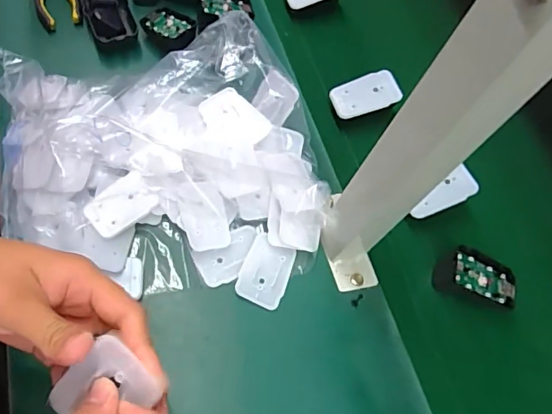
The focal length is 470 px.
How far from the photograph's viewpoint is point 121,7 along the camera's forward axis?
55.2 centimetres

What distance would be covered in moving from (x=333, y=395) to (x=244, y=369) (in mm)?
80

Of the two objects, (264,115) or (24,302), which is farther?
(264,115)

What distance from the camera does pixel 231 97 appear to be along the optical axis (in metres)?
0.490

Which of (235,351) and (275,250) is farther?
(275,250)

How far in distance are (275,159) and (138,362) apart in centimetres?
28.3

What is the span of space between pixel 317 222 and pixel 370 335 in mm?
112

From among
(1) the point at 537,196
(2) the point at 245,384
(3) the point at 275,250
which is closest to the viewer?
(2) the point at 245,384

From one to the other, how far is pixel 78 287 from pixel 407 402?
310 mm

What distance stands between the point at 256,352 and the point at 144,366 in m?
0.205

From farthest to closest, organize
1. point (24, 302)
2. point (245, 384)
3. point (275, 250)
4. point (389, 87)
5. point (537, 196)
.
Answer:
point (537, 196) → point (389, 87) → point (275, 250) → point (245, 384) → point (24, 302)

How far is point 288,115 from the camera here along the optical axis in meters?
0.492

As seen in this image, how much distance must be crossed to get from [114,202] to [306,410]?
10.01 inches

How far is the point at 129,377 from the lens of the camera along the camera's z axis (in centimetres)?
23.4

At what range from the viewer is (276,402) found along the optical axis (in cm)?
41.5

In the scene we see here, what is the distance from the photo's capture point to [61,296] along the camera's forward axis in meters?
0.247

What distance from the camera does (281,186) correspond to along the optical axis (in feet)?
1.508

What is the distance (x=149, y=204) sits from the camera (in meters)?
0.443

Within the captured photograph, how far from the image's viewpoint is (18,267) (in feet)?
0.783

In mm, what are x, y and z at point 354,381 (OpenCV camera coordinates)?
(66, 152, 433)

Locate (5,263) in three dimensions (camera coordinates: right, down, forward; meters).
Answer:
(-0.148, 0.031, 0.239)

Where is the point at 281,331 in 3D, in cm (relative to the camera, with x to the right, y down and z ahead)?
(0.3, 11.3, 43.8)
